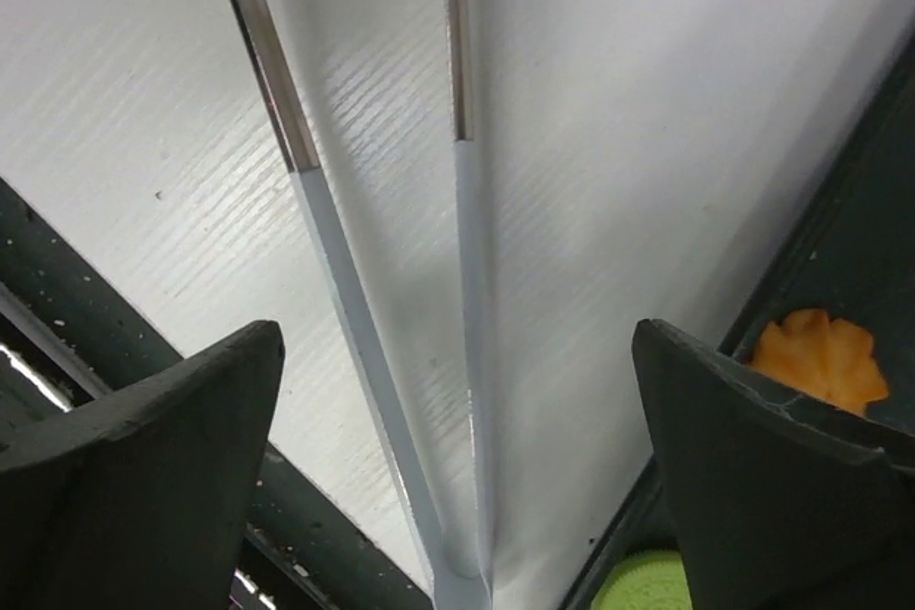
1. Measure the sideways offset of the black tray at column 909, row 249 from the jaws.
Something like 13.2 cm to the right.
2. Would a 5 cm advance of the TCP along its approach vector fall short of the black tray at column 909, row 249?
no
